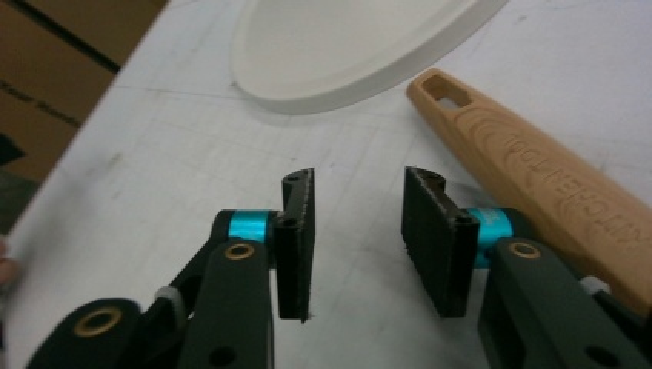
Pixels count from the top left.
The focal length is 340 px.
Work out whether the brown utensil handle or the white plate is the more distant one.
The white plate.
